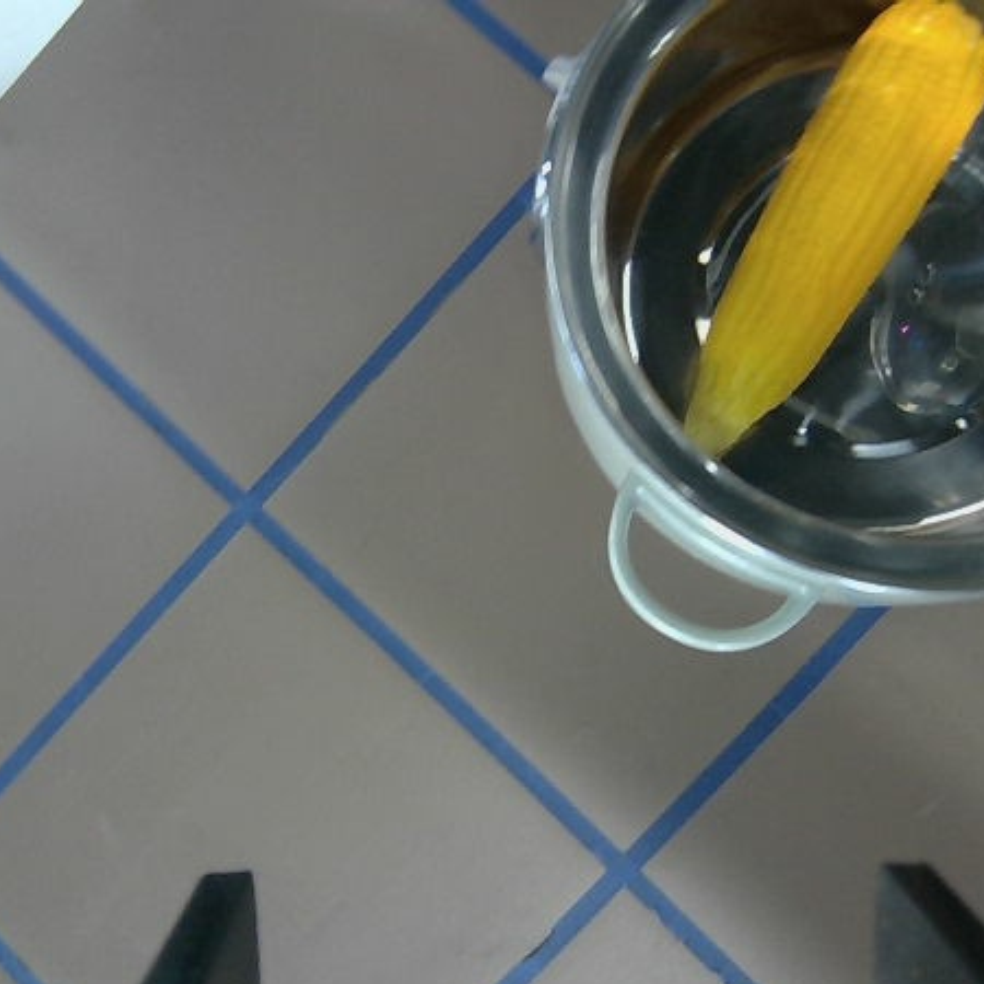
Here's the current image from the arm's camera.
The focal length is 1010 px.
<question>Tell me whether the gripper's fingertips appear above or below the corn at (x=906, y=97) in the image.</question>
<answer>In the image, the gripper's fingertips are below the corn at (x=906, y=97).</answer>
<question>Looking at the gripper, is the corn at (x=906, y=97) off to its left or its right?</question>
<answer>My answer: right.</answer>
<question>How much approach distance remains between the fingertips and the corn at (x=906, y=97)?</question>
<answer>20.4 cm or so.</answer>
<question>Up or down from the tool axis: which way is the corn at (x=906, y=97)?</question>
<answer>Shift up.</answer>
